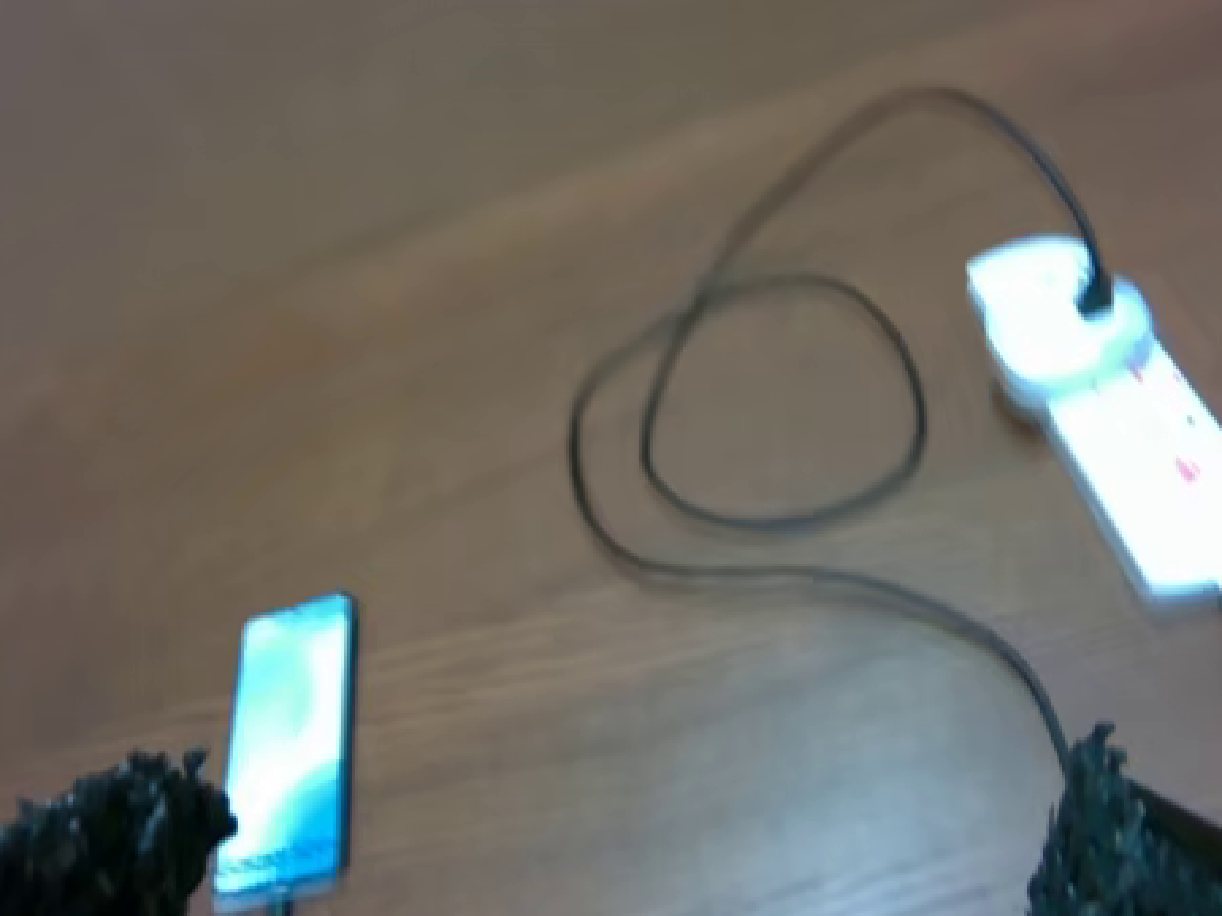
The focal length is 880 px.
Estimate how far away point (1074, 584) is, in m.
0.403
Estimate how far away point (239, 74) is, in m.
0.602
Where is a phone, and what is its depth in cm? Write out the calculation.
Location: (288, 776)
Edges: (280, 898), (291, 608)
Apparent span = sqrt((291 - 280)^2 + (898 - 608)^2) = 290 px
Actual span: about 16.1 cm
Depth = focal length * actual span / apparent span = 880 * 16.1 / 290 = 48.9 cm
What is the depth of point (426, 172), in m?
0.678
